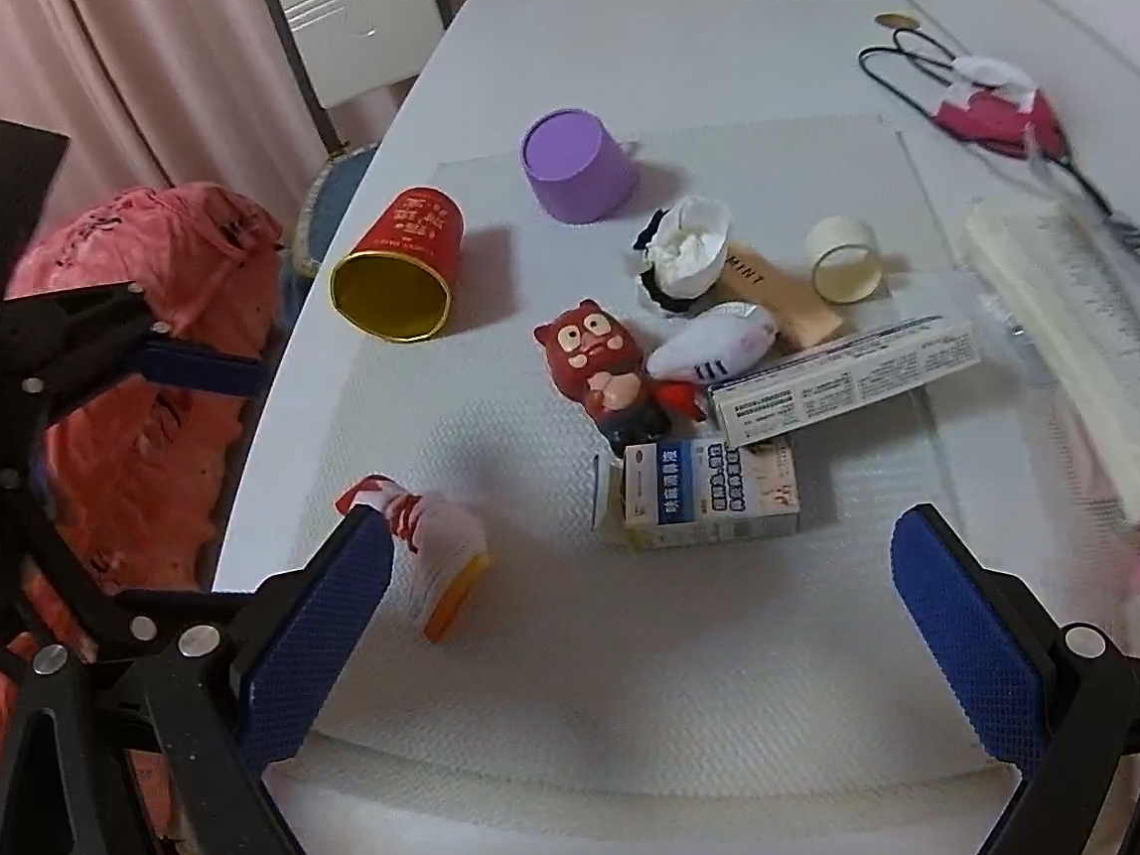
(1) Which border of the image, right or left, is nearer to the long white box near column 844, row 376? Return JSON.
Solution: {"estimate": "right"}
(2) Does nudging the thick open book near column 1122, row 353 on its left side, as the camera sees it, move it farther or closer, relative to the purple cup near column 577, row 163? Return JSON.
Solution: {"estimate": "farther"}
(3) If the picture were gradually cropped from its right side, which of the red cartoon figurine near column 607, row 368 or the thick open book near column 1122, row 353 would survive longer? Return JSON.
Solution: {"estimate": "the red cartoon figurine"}
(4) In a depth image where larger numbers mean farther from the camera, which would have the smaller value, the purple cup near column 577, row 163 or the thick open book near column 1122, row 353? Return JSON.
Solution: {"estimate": "the thick open book"}
